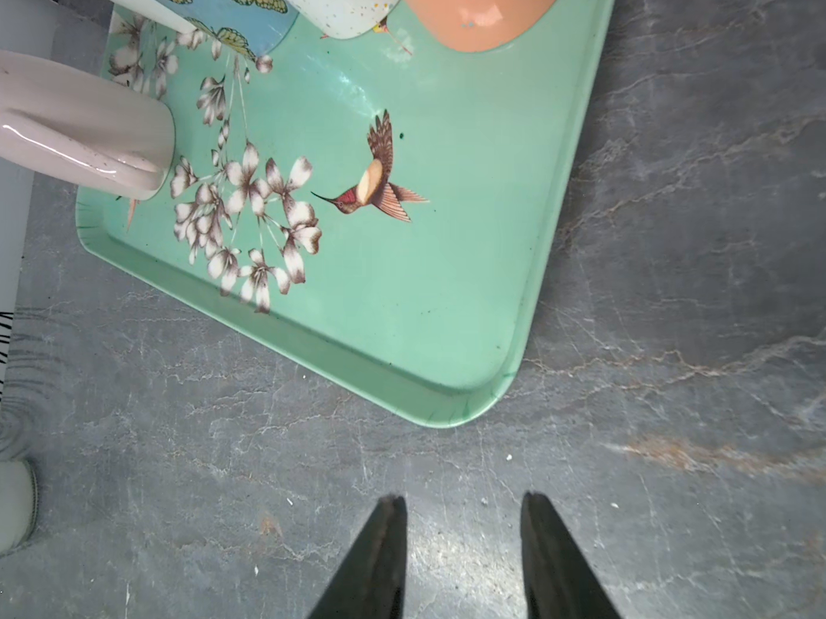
Scanning the gripper left-to-right across the camera view, does it line up with the mug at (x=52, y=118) before or after crossing where it is now?
=> before
If you covered the half of the photo that doesn't show the mug, which half would stay visible, left or right?
=> left
